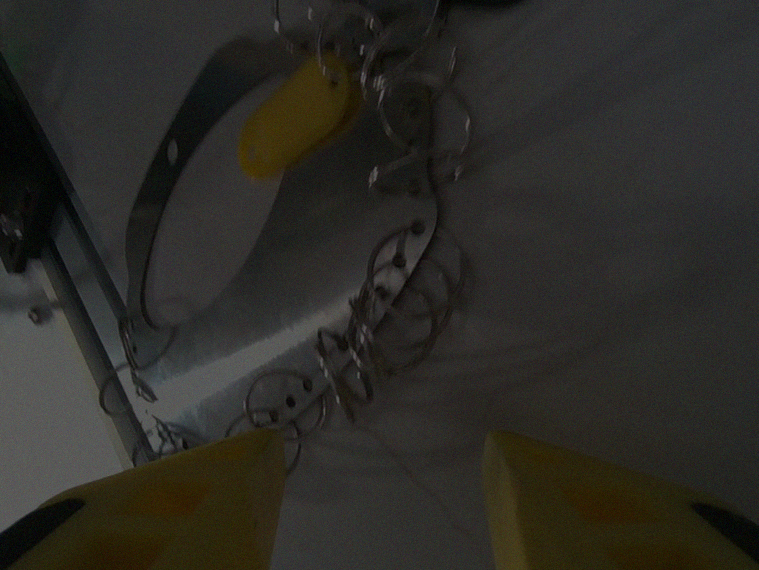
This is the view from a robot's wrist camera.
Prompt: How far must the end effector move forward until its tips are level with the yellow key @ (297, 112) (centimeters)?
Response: approximately 6.9 cm

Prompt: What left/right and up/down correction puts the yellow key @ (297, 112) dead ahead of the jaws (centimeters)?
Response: left 2.4 cm, up 5.7 cm

